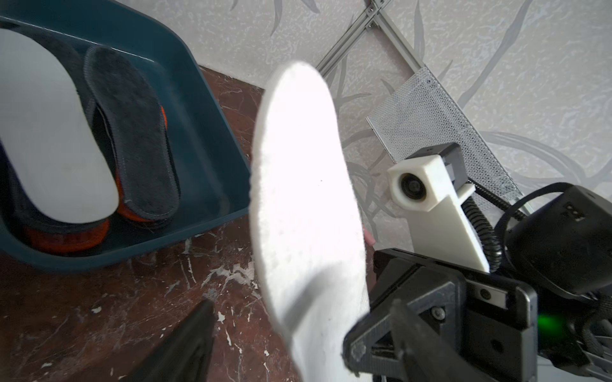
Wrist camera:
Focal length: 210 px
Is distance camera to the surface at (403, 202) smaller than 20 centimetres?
yep

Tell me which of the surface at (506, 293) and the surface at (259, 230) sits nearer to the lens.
the surface at (259, 230)

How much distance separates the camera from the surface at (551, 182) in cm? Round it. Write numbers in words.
fifty centimetres

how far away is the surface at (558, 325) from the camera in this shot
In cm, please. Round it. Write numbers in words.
seventeen centimetres

